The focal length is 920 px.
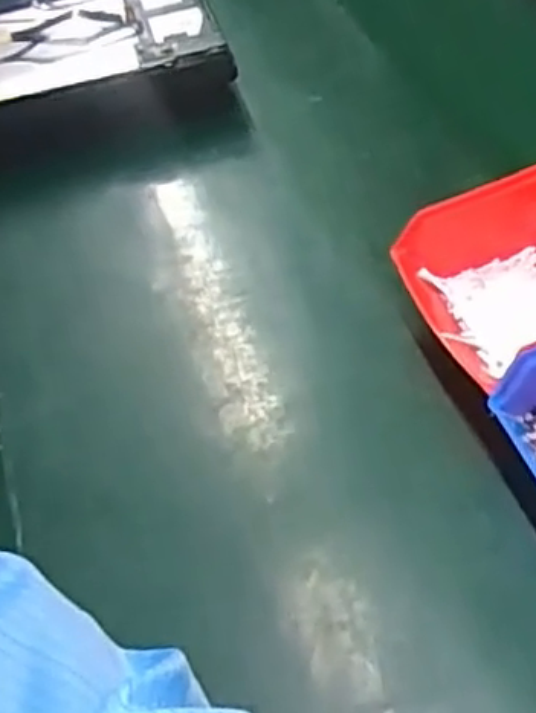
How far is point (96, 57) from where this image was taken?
27.53 inches

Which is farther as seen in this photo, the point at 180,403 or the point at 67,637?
the point at 180,403

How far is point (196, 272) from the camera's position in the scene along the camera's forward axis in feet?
1.961

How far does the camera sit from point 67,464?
0.522m

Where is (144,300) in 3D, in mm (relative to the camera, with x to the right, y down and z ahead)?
(-78, -37, 592)

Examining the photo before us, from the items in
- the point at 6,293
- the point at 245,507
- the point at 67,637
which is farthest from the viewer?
the point at 6,293

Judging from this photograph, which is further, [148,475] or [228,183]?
[228,183]

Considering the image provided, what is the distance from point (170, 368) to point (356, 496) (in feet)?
0.468

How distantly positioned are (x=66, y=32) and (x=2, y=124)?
0.096 meters

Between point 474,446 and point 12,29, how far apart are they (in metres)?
0.504

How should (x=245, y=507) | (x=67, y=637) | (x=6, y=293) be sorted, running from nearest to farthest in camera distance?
1. (x=67, y=637)
2. (x=245, y=507)
3. (x=6, y=293)

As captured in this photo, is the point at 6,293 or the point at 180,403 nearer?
the point at 180,403

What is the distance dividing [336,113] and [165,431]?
31.0 cm

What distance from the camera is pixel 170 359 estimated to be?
55.6cm

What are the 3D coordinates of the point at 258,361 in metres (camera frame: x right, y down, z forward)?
(-0.005, 0.002, 0.541)

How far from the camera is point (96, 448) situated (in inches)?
20.72

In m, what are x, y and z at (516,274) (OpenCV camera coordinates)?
(0.150, -0.050, 0.543)

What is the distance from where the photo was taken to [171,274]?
0.601 m

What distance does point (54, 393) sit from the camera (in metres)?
0.555

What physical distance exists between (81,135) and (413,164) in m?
0.247

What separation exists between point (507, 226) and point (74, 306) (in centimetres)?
27.9

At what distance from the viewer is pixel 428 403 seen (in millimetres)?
511

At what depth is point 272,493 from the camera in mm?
492
